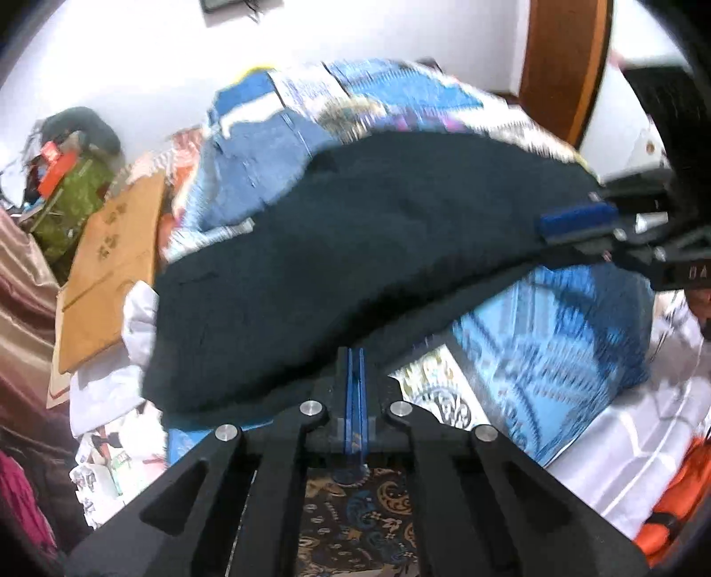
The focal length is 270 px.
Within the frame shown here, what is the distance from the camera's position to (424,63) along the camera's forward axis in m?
1.265

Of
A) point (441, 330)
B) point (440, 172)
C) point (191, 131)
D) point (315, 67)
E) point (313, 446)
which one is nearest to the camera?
point (313, 446)

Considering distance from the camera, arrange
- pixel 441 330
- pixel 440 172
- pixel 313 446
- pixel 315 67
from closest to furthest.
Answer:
pixel 313 446, pixel 441 330, pixel 440 172, pixel 315 67

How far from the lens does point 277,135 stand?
0.468 m

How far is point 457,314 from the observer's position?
143 millimetres

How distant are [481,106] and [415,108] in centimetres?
17.1

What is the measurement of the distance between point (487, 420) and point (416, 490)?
2.80 inches

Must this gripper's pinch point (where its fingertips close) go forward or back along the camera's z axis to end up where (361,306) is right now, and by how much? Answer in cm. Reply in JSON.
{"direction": "forward", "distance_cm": 3.8}

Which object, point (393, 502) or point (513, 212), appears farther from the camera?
point (513, 212)

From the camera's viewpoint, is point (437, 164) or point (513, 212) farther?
point (437, 164)

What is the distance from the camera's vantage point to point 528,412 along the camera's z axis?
0.336 ft

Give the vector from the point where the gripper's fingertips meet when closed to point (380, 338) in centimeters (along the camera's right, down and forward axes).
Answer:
(1.3, -0.6, 2.2)

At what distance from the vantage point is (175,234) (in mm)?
310

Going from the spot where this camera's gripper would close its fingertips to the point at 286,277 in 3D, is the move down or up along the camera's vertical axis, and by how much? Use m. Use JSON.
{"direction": "up", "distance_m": 0.043}

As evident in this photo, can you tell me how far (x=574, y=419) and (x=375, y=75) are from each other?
834 mm

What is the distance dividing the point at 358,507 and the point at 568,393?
0.394ft

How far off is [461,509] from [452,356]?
94 millimetres

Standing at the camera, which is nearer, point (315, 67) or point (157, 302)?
point (157, 302)

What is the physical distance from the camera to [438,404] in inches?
4.66

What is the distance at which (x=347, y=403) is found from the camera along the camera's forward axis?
85 mm

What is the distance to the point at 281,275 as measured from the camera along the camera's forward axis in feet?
0.703

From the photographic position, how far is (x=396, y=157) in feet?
0.790

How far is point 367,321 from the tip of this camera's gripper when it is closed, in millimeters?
40

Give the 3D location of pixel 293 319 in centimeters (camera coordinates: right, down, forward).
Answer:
(-4.3, 2.2, 18.4)

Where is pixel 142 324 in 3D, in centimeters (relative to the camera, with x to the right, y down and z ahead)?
(-31.8, 5.5, 31.0)

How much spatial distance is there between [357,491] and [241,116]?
2.396 ft

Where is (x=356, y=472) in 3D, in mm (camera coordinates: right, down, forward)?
(0, 92, 112)
